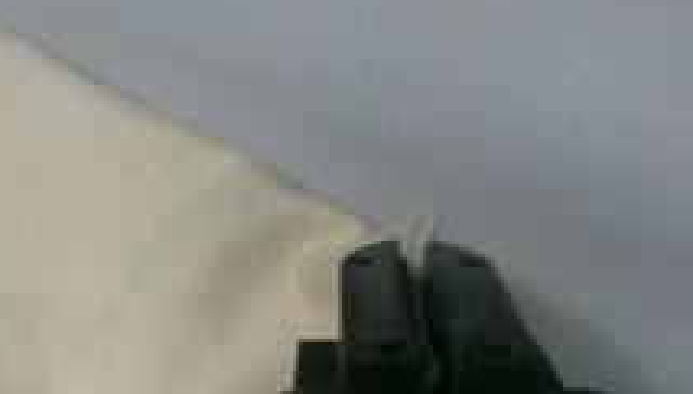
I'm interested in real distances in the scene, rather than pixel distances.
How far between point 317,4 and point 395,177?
53mm

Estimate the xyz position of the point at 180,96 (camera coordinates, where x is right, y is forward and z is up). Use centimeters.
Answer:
(-3.7, 16.0, 2.2)

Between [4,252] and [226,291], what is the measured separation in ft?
0.16

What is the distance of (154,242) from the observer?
5.24 inches

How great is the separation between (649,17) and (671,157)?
1.49 inches

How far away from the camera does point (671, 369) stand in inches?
4.66

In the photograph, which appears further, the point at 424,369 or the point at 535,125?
the point at 535,125

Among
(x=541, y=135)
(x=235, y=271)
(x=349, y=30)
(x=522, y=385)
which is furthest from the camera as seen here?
(x=349, y=30)

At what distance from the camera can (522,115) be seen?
0.15 meters

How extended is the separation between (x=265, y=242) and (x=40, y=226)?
1.85 inches

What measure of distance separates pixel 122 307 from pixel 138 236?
0.02 m

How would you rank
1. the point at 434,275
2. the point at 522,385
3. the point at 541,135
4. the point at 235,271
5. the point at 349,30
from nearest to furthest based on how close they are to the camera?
the point at 522,385 < the point at 434,275 < the point at 235,271 < the point at 541,135 < the point at 349,30

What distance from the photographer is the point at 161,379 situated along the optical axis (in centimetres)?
10.7

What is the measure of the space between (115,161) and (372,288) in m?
0.07

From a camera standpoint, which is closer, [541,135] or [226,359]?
[226,359]

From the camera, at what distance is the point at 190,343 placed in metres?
0.11

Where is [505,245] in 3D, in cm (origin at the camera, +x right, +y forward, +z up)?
(3.0, 13.4, -0.9)

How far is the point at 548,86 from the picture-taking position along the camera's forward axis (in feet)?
0.50

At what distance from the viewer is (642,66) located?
15.4cm

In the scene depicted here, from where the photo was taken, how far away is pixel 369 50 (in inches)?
6.41

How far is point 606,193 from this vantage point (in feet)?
0.45

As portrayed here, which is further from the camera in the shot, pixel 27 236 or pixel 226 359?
pixel 27 236

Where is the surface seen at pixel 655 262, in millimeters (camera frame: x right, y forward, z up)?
(57, 129, -12)
